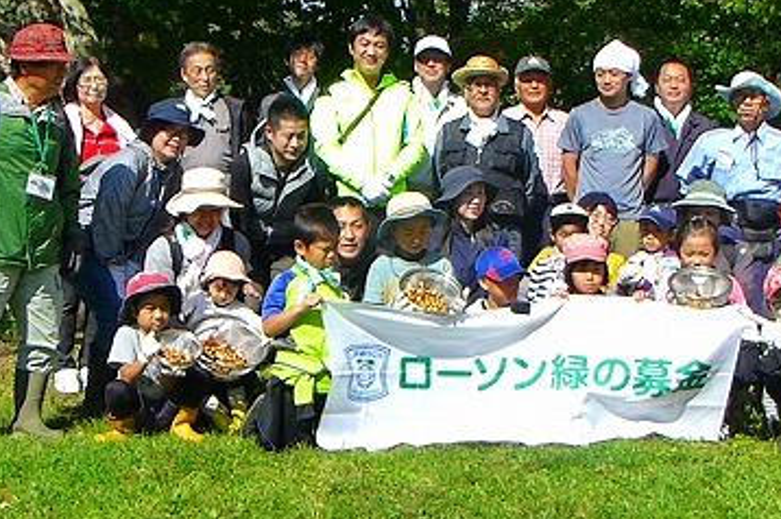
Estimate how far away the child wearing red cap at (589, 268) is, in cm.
721.9
